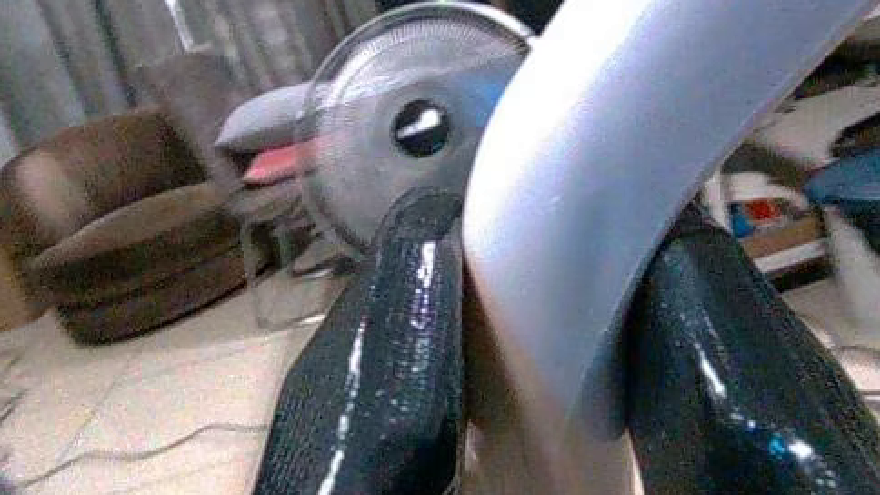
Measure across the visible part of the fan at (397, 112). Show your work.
Physical span ≈ 39.6 cm
Endpoints: (338, 242), (449, 1)
Span in the image = √((449 − 338)² + (242 − 1)²) = 265 px
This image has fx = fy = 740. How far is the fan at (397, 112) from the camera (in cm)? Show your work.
Distance from the camera = focal length × physical span / span in the image = 740 × 39.6 / 265 = 110.6 cm
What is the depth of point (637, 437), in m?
0.077
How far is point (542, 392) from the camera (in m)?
0.076
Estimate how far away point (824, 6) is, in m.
0.068
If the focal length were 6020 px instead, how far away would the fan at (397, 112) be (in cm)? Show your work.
Distance from the camera = focal length × physical span / span in the image = 6020 × 39.6 / 265 = 899.6 cm
